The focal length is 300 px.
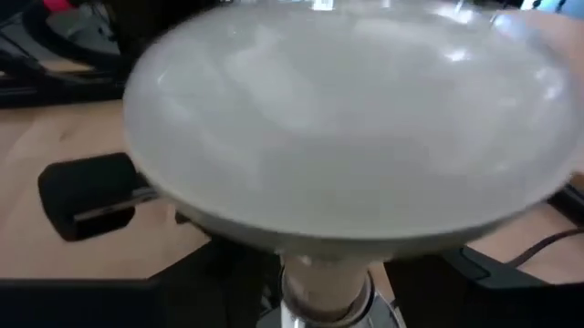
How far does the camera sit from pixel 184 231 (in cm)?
24.2

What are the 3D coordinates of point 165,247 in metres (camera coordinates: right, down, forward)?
(-0.101, 0.064, 0.229)

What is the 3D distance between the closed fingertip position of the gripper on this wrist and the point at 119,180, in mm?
101

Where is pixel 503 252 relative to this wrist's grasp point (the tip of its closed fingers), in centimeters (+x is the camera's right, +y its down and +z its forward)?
(15.4, 5.1, 12.4)

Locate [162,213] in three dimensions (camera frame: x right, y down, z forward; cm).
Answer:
(-11.5, 4.2, 25.6)

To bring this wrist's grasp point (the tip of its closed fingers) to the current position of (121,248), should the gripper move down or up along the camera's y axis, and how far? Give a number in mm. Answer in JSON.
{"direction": "down", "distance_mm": 46}

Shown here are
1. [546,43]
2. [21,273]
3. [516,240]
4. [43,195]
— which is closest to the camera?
[43,195]

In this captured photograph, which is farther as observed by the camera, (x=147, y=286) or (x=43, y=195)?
(x=43, y=195)

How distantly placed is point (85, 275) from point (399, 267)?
224 millimetres

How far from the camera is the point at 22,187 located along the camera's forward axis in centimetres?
27.6

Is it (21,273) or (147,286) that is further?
(21,273)

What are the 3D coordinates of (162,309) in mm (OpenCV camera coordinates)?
(-17, 18, 38)

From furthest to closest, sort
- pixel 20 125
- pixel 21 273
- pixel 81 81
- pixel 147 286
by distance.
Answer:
1. pixel 81 81
2. pixel 20 125
3. pixel 21 273
4. pixel 147 286

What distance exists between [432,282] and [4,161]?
40.9 cm

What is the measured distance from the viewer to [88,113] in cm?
38.3

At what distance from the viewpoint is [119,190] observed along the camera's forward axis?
14.2 cm

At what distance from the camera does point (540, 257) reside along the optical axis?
0.230 metres

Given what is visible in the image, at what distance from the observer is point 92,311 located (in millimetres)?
36

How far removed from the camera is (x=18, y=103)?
0.386 m

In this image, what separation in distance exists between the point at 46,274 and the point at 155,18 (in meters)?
0.194

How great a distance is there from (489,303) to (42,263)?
0.278 meters

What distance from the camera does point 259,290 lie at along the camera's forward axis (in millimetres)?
88

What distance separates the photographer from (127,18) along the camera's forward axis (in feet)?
0.541

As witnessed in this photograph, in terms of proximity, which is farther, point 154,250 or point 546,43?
point 546,43

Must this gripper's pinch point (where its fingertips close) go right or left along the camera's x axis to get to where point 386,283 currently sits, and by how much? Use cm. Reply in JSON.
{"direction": "right", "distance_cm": 5.4}

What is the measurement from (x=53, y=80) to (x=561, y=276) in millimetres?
577

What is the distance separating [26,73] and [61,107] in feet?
0.170
